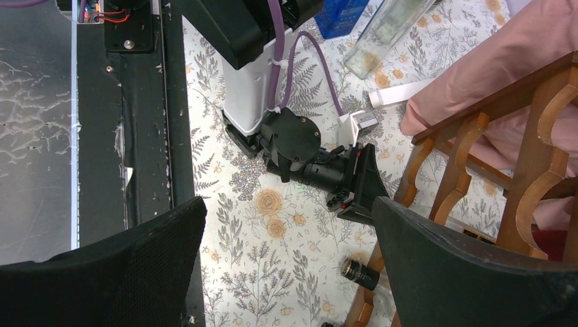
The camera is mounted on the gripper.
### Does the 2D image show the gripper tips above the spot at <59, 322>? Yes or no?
yes

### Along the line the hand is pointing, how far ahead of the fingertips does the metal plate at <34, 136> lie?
21.3 centimeters

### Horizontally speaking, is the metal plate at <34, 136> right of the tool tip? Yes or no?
no

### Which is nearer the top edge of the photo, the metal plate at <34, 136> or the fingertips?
the metal plate at <34, 136>

